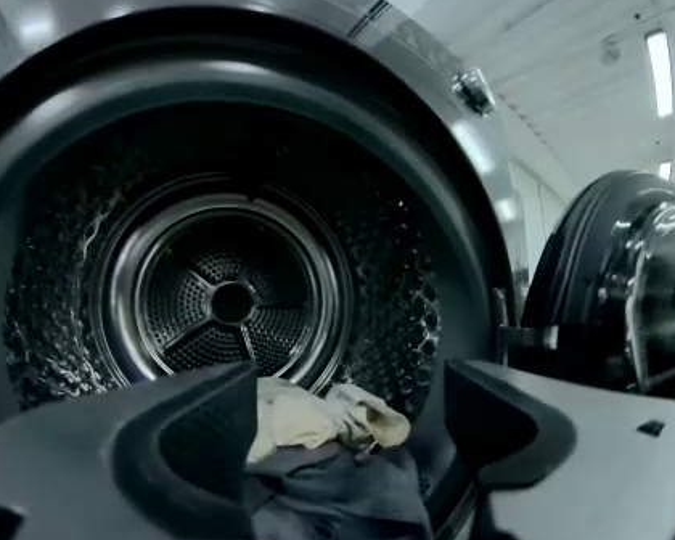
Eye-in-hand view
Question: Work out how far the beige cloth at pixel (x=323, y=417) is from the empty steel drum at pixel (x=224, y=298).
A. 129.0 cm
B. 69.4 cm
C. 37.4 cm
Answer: C

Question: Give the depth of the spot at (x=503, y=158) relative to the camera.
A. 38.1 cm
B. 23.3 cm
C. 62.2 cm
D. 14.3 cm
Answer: B

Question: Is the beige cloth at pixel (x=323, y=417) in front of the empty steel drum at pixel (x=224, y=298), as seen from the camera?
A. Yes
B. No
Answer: A

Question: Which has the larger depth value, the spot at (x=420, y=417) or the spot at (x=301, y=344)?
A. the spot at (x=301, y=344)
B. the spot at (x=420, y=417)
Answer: A

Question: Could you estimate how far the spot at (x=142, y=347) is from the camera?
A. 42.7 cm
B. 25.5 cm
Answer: A

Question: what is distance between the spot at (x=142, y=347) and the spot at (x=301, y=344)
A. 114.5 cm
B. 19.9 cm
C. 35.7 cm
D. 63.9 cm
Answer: C

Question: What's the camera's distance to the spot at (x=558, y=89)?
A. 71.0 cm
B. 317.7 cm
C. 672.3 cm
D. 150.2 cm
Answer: D

